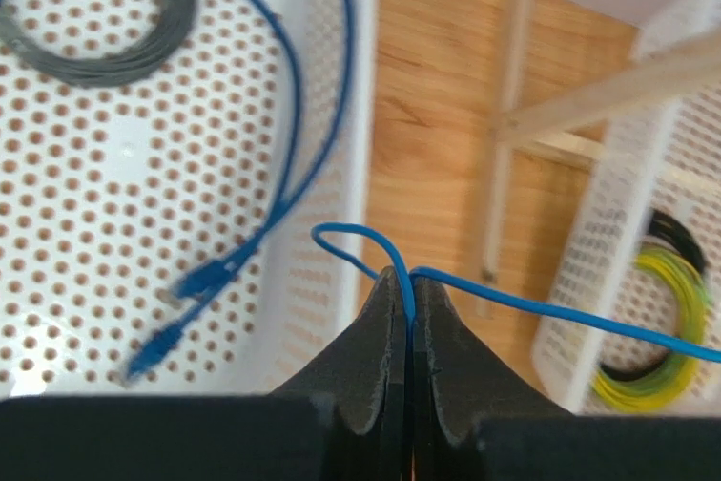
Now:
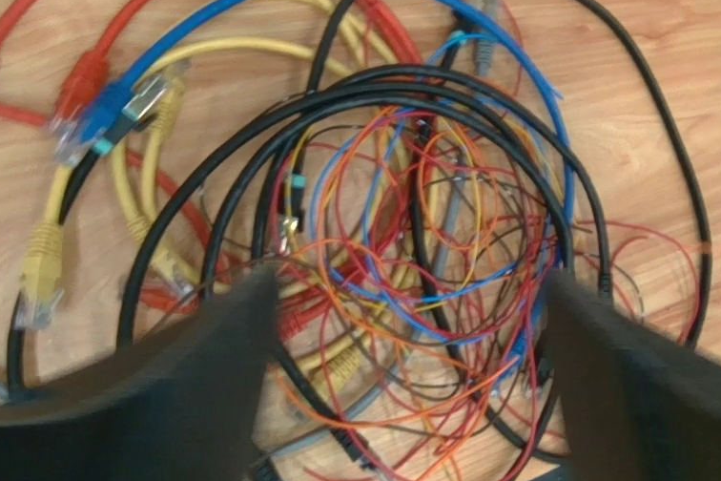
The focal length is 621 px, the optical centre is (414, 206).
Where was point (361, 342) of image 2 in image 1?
out of view
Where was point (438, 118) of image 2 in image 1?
out of view
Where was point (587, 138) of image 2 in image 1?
out of view
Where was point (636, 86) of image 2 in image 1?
out of view
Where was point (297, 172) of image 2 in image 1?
out of view
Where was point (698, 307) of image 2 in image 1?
out of view
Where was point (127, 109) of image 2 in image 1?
out of view
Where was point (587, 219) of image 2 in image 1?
out of view
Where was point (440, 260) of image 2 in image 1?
out of view
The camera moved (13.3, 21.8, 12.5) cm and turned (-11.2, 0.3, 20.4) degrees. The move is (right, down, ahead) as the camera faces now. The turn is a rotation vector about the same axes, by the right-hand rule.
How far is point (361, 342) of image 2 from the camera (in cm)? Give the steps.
Same point in image 1: out of view, so can't triangulate
Estimated depth ≈ 32.6 cm
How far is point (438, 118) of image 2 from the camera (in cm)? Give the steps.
Same point in image 1: out of view, so can't triangulate
Estimated depth ≈ 34.2 cm
